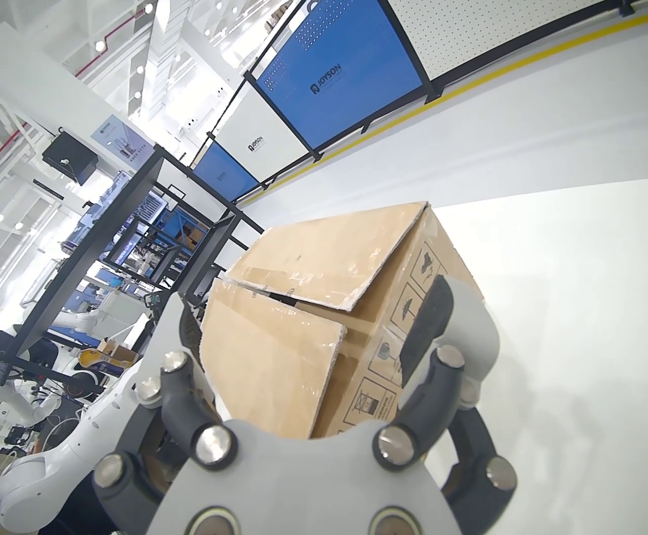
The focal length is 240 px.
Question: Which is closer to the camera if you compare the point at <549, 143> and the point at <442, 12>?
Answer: The point at <549, 143>

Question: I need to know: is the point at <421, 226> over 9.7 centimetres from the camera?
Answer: Yes

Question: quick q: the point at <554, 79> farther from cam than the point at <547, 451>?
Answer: Yes

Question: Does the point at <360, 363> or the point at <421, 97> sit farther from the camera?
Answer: The point at <421, 97>

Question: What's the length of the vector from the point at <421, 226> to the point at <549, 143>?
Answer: 140.8 centimetres

